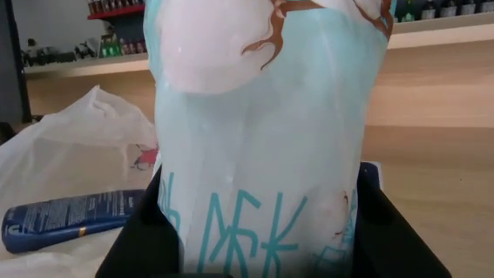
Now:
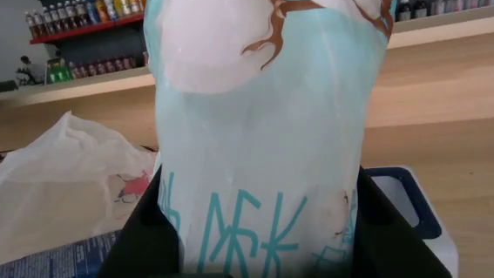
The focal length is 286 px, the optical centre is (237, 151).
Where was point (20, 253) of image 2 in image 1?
[48, 197]
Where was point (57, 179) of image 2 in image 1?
[83, 142]
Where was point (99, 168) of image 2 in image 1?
[120, 137]
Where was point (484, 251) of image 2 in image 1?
[439, 250]
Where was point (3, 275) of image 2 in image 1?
[33, 211]
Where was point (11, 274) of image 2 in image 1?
[39, 211]
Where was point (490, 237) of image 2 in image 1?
[450, 239]
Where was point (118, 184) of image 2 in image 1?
[135, 152]
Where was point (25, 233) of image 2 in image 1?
[54, 183]
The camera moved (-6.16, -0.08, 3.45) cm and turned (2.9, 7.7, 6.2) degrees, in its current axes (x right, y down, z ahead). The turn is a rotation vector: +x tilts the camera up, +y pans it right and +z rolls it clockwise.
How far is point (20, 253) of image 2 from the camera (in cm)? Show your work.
In image 1: (48, 197)
Lens distortion: small
With the camera's turn undone = (48, 197) rotated by (-2.9, -7.7, -6.2) degrees = (-8, 243)
Parallax in x = -8 - 20 = -28 px
Pixels from centre = -8 - 237 = -245 px
Depth = (focal length * move right - pixels from centre * move ahead) / parallax = (286 * (-6.16) - (-245) * 3.45) / (-28) = (-1761.76 - (-845.25)) / (-28) = -916.51 / (-28) = 32.7 cm
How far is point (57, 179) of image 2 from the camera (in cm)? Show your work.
In image 1: (83, 142)
Lens distortion: small
With the camera's turn undone = (83, 142) rotated by (-2.9, -7.7, -6.2) degrees = (30, 177)
Parallax in x = 30 - 57 = -27 px
Pixels from centre = 30 - 237 = -207 px
Depth = (focal length * move right - pixels from centre * move ahead) / parallax = (286 * (-6.16) - (-207) * 3.45) / (-27) = (-1761.76 - (-714.15)) / (-27) = -1047.61 / (-27) = 38.8 cm
